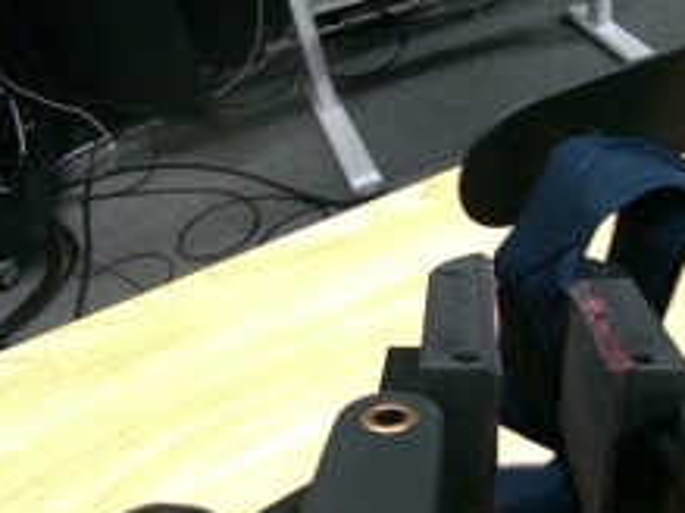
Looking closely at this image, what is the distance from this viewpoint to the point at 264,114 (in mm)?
1745

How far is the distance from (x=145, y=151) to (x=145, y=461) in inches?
59.04

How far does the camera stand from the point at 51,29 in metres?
1.590

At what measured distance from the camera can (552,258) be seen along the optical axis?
90 millimetres

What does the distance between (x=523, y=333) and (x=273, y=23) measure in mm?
1852

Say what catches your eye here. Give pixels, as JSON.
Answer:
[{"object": "blue cloth band", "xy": [670, 223]}]

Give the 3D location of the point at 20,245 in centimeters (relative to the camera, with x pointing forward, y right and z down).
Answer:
(142.0, -60.7, -1.9)

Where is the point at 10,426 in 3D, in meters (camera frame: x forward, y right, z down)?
(0.358, -0.158, 0.083)

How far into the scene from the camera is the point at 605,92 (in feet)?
0.311

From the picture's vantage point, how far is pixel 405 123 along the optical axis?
62.45 inches

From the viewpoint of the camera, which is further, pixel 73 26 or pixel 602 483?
pixel 73 26

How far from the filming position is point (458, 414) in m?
0.076

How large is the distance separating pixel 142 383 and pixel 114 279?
1.120 metres

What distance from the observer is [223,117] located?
176.8cm

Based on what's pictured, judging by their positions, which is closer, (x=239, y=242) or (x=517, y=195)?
(x=517, y=195)

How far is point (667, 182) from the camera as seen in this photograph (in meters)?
0.079

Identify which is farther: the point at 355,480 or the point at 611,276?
the point at 611,276

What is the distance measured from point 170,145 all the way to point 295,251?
1.412m
